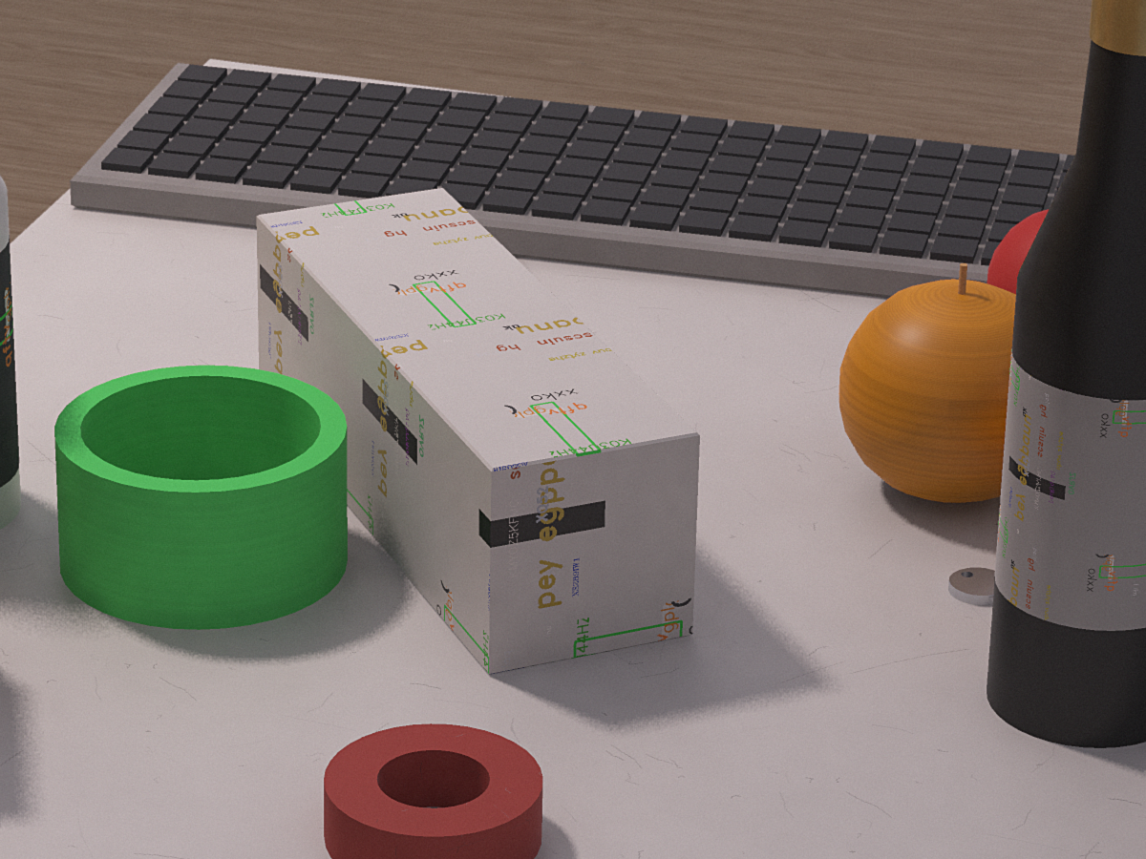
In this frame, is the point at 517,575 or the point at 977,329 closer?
the point at 517,575

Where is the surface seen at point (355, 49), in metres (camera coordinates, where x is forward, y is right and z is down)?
(3.479, -0.188, -0.329)

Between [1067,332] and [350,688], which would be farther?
[350,688]

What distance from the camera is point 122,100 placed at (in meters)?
3.36

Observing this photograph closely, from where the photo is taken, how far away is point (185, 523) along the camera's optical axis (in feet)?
4.06

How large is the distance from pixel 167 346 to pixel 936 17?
2.22 meters

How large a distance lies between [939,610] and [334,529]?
0.634ft

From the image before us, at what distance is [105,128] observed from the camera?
10.830 feet

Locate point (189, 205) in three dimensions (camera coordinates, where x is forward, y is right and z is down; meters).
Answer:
(1.541, -0.147, -0.086)

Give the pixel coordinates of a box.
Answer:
(485,429)

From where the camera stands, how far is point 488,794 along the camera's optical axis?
1131 millimetres

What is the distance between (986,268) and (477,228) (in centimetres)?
22.1

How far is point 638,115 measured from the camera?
161.6 cm

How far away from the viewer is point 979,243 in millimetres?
1504

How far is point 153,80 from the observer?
11.158 feet

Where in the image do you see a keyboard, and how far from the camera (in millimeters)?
[577,178], 1547 millimeters

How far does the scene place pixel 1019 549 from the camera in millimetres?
1185

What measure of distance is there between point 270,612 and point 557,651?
3.66 inches

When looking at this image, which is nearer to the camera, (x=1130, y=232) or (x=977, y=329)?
(x=1130, y=232)
